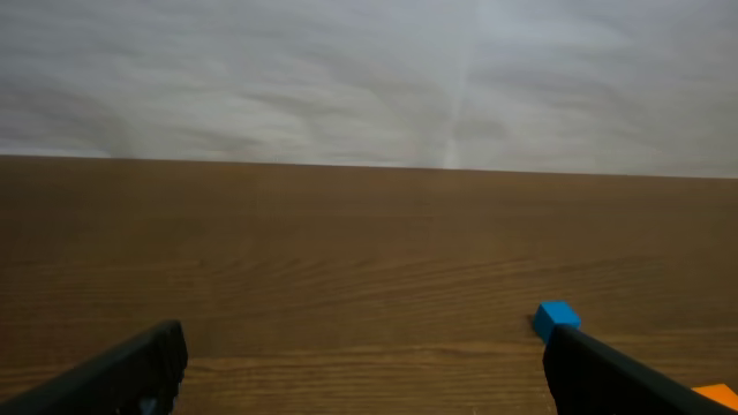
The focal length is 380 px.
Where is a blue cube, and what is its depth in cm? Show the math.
Location: (555, 312)
Opposite edges: (534, 328), (572, 309)
Size in the image = sqrt((572 - 534)**2 + (328 - 309)**2) = 42 px
Real size ~ 3.8 cm
Distance from the camera = focal length * real size / size in the image = 380 * 3.8 / 42 = 34.4 cm
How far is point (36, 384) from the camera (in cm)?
26.0
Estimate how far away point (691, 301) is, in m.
0.409
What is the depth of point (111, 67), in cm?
51.8
